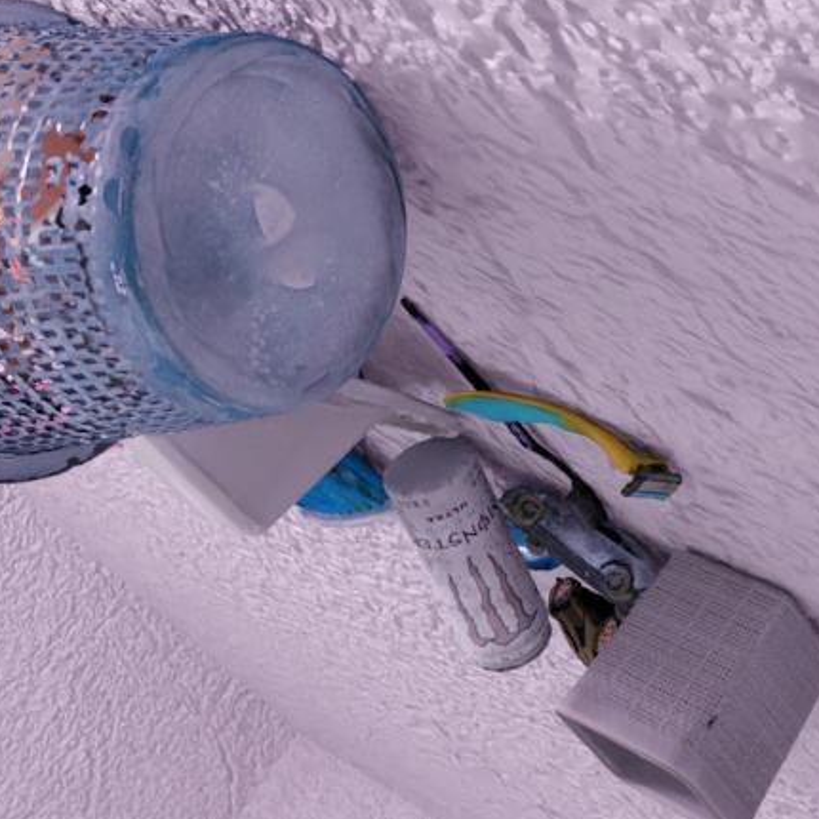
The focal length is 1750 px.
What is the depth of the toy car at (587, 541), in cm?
99.7
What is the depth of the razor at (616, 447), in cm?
87.5
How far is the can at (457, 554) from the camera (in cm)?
105.8
